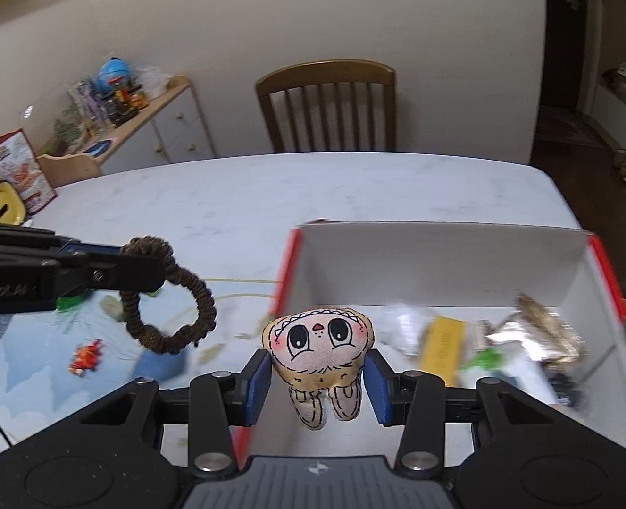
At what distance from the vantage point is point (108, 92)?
3.388 feet

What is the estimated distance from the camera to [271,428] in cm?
22.7

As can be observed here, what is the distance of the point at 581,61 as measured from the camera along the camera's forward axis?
1.885m

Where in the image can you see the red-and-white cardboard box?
[438,261]

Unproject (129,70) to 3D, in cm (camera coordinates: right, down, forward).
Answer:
(-70.7, -72.5, 110.4)

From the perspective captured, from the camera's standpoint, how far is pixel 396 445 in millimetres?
255

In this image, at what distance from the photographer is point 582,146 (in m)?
1.875

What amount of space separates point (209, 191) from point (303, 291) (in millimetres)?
350

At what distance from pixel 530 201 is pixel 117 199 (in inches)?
29.52

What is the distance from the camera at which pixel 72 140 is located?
876 millimetres

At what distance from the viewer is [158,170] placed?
69.5 cm

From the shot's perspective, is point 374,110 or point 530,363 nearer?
point 530,363

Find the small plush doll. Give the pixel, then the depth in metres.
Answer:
[321,341], 0.138 metres

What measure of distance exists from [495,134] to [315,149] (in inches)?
26.69

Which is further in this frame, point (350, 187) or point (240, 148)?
point (240, 148)

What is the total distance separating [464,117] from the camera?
112.4 cm

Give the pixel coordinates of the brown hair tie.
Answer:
[170, 308]

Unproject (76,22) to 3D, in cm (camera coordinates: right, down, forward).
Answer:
(-88.7, -89.0, 88.5)

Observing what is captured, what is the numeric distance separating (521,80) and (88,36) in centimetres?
160.1

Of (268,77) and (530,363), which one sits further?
(268,77)
